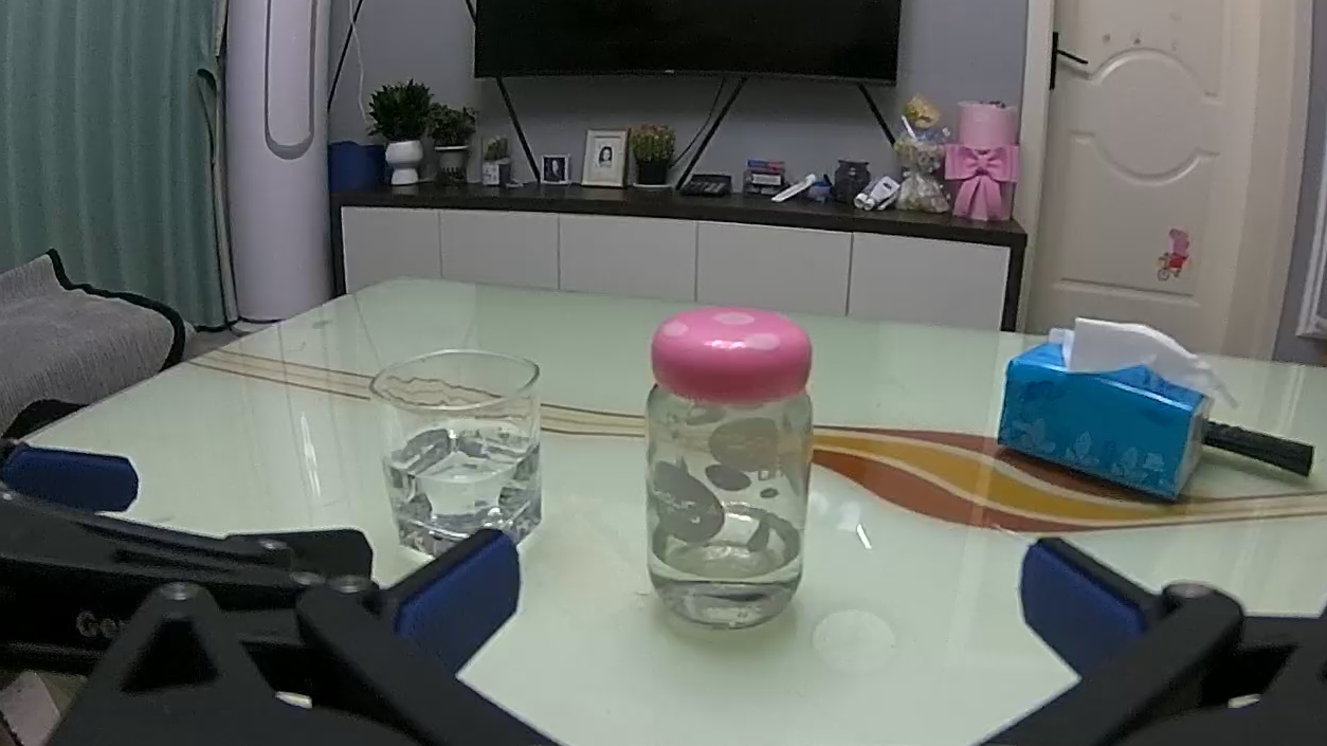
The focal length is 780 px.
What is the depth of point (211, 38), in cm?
196.5
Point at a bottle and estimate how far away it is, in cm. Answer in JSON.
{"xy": [730, 404], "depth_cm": 29.1}
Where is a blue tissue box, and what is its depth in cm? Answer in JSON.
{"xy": [1130, 429], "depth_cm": 46.0}
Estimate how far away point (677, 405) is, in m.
0.297
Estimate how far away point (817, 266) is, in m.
2.014
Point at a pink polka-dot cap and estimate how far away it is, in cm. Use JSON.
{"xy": [712, 352], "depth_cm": 28.9}
